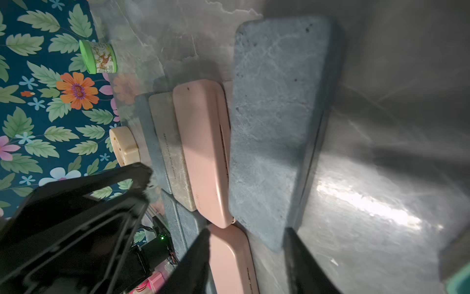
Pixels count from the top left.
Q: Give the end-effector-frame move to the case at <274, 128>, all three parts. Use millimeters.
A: right: 22 mm, up: 48 mm, forward: 40 mm
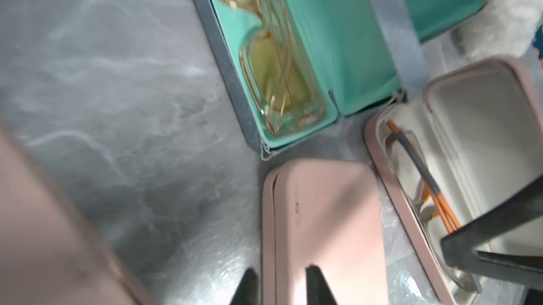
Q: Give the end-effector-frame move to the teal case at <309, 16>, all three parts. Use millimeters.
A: right: 12 mm, up: 72 mm, forward: 117 mm
